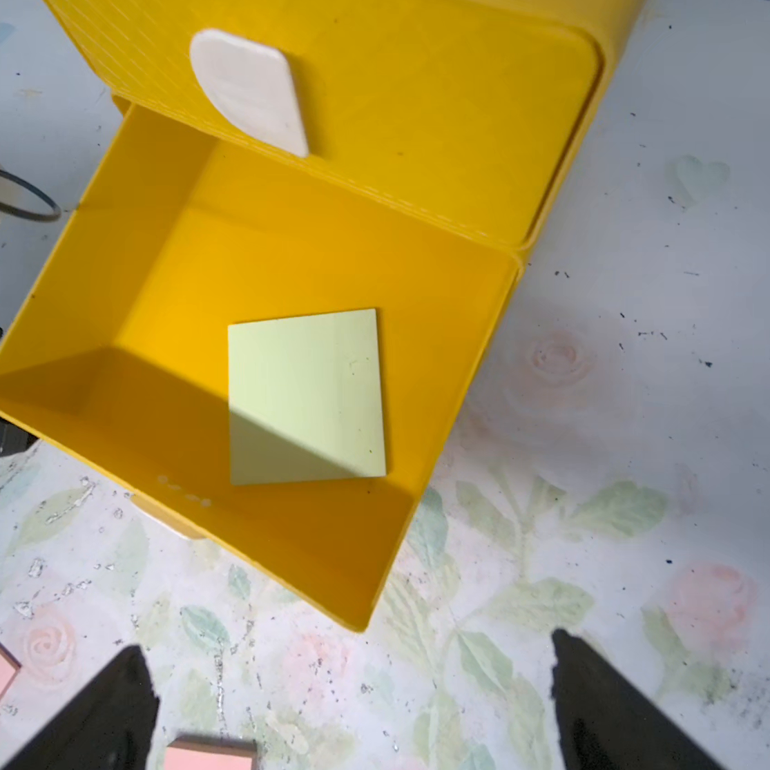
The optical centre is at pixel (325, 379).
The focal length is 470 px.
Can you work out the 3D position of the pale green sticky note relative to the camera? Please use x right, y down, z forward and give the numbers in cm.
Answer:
(-1.8, -1.3, 23.0)
